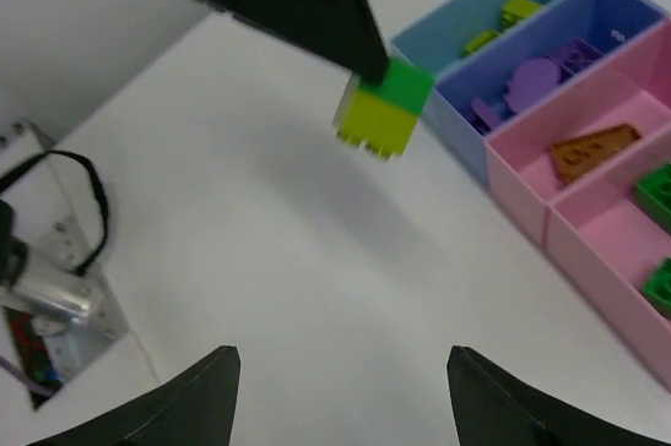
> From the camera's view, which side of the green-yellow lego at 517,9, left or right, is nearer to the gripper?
left
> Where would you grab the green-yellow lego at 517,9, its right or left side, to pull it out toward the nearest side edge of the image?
right
